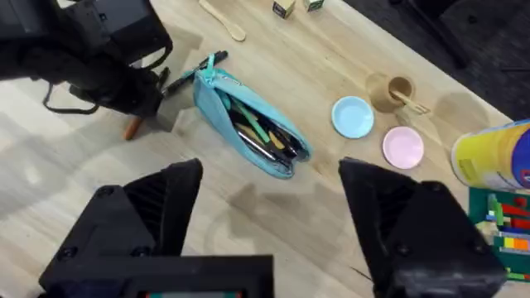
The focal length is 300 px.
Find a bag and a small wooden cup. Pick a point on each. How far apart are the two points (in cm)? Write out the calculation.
Bag: pixel (242, 116), depth ~ 51.6 cm
Small wooden cup: pixel (382, 83), depth ~ 54.3 cm
Offset in the image plane ~ 25.6 cm
Depth offset = 54.3 - 51.6 = 2.7 cm
Straight-line distance = sqrt(offset in the image plane**2 + depth offset**2) = sqrt(25.6**2 + 2.7**2) = 25.7 cm
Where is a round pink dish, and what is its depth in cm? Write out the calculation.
Position in the image: (402, 141)
Opposite edges: (403, 127), (403, 168)
Apparent size = 168 - 127 = 41 px
Actual size ~ 7.7 cm
Depth = focal length * actual size / apparent size = 300 * 7.7 / 41 = 56.3 cm
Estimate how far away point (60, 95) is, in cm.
52.3
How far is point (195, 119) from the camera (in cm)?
54.1
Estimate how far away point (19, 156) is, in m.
0.503
